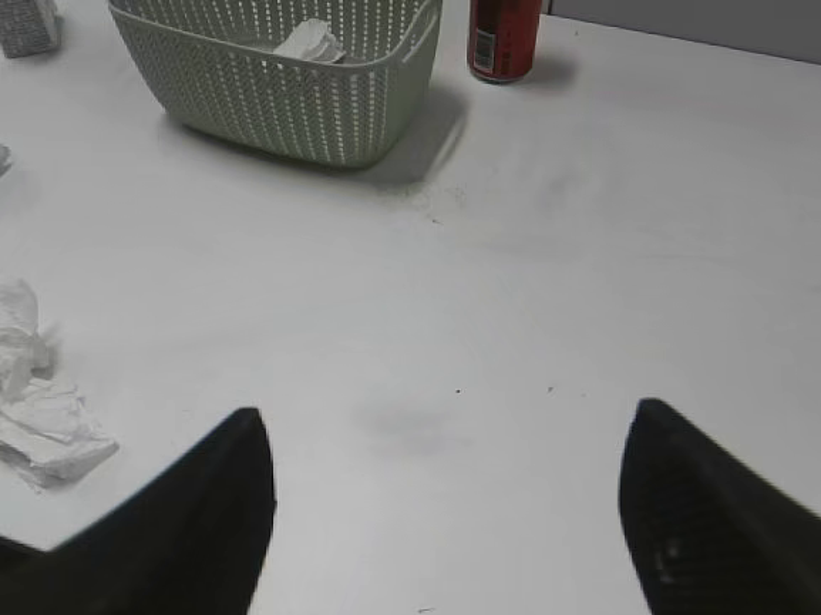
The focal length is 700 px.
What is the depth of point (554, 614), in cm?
30.7
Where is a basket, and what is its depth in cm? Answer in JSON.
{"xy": [204, 57], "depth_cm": 42.2}
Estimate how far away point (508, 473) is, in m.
0.350
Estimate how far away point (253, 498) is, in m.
0.108
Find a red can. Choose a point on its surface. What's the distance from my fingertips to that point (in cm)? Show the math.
Where the fingertips would meet: at (451, 462), depth ≈ 12.1 cm
Red can: at (504, 24), depth ≈ 53.7 cm
Ahead = object depth - fingertip depth = 53.7 - 12.1 = 41.6 cm
Right of the fingertips ≈ 3.6 cm
Down from the fingertips ≈ -24.8 cm
Distance = √(ahead² + right² + down²) = √(41.6² + 3.6² + (-24.8)²) = 48.6 cm
